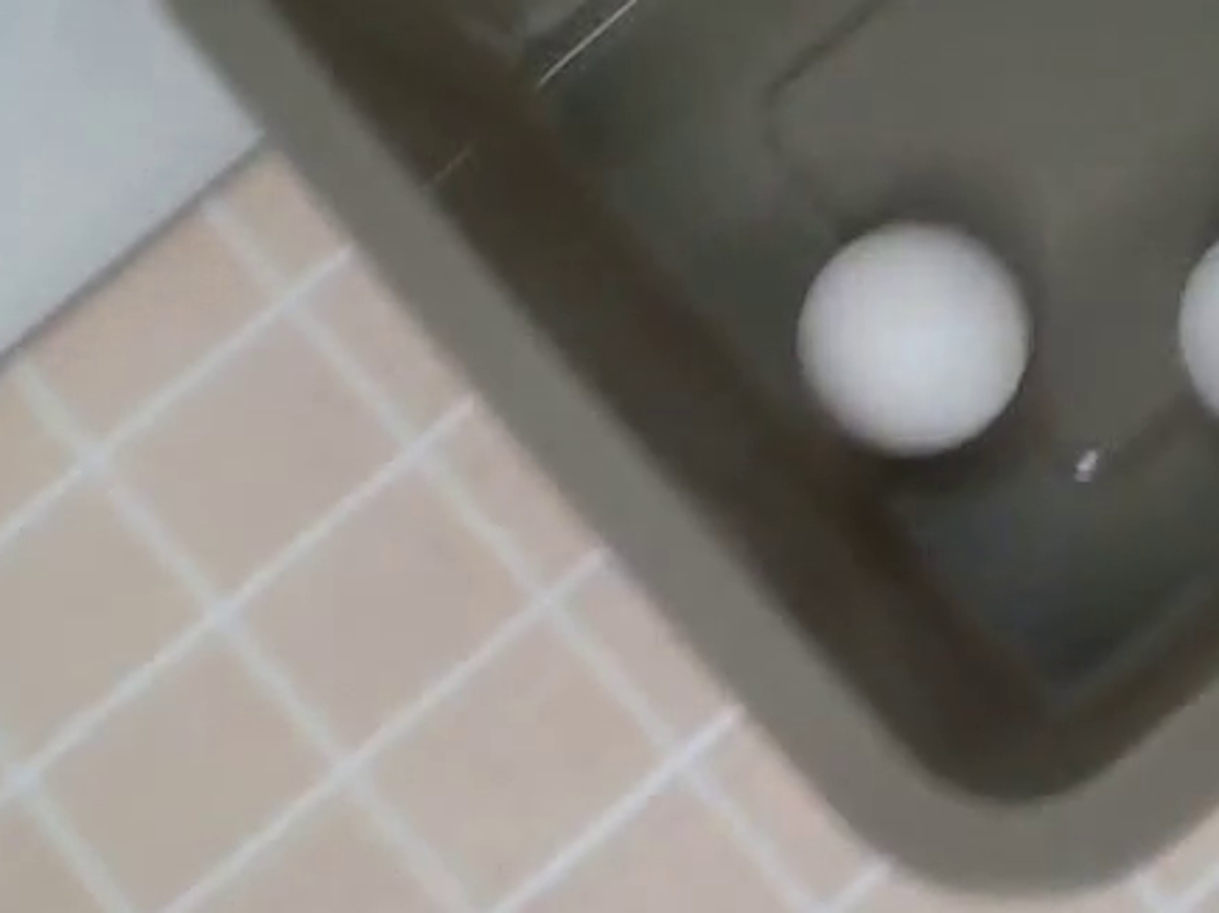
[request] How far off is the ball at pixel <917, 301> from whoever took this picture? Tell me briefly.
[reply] Seen from the camera, the ball at pixel <917, 301> lies at a depth of 0.426 metres.
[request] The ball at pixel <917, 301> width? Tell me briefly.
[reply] Edge to edge, the ball at pixel <917, 301> spans 0.039 metres.
